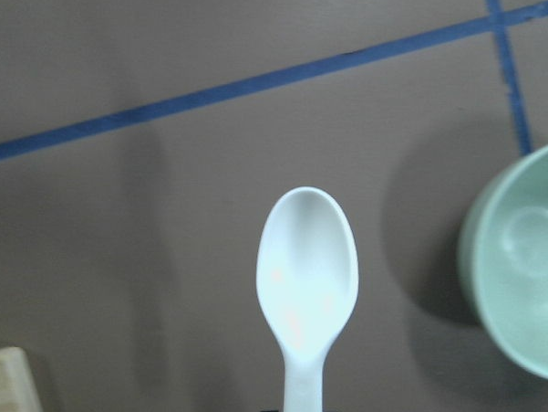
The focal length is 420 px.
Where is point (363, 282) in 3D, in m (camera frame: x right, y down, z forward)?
(0.058, 0.050, 0.274)

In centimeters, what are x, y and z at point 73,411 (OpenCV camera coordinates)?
(-12.6, 12.9, 26.4)

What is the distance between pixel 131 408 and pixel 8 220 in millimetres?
140

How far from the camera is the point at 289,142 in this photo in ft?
0.883

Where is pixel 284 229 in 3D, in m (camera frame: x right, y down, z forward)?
(0.004, 0.009, 0.167)

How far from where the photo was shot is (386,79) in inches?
10.71

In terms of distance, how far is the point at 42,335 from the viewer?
262mm

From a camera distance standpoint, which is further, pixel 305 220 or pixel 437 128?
pixel 437 128

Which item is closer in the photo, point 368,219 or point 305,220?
point 305,220

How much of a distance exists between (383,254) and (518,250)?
0.087 m

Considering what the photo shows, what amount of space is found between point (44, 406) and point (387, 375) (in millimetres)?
219

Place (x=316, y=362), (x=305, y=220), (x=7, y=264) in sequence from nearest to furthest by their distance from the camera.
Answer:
(x=316, y=362) → (x=305, y=220) → (x=7, y=264)

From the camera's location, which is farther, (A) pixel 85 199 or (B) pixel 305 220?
(A) pixel 85 199

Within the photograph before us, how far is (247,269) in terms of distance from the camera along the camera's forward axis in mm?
269

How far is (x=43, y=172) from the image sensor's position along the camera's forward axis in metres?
0.260

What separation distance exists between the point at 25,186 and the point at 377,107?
8.83 inches

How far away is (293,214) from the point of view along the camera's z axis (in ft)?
0.559

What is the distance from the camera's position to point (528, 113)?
0.917ft

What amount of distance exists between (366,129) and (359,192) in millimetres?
40

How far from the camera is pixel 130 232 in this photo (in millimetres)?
264

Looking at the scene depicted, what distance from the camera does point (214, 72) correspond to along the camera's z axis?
0.265m

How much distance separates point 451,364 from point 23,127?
1.023ft

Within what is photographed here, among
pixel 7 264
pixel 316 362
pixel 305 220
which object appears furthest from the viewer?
pixel 7 264
